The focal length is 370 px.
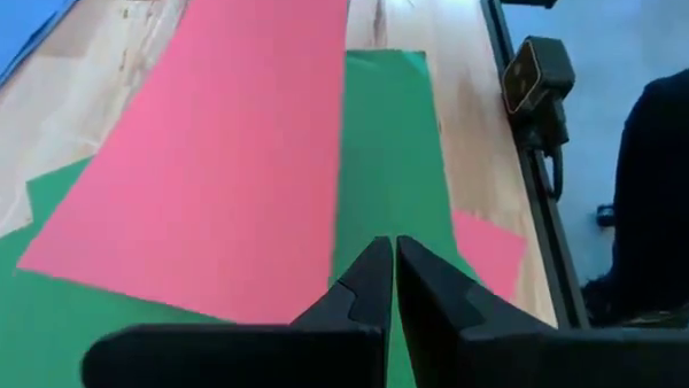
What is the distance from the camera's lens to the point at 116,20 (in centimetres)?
34.9

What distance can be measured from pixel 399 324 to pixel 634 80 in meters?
1.589

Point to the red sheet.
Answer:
(221, 155)

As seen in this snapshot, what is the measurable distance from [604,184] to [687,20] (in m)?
1.017

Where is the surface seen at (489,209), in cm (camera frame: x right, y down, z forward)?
(10.2, 1.1, 25.9)

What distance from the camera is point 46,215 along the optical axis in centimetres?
24.7

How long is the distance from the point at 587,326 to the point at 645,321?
0.786 metres

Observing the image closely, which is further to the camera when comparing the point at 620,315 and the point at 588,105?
the point at 588,105

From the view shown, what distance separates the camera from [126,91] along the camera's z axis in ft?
0.997

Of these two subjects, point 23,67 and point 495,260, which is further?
point 23,67

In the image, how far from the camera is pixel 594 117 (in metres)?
1.235

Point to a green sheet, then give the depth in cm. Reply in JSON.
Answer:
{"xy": [381, 155], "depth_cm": 27.8}

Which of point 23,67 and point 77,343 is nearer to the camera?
point 77,343

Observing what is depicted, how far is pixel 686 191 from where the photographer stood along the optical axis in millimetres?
509

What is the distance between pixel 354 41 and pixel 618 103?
52.54 inches

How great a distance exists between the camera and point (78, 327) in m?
0.212

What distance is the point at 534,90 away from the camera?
262 millimetres

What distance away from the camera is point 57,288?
0.730 ft

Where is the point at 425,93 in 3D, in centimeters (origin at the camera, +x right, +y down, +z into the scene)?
(6.8, -8.4, 31.0)
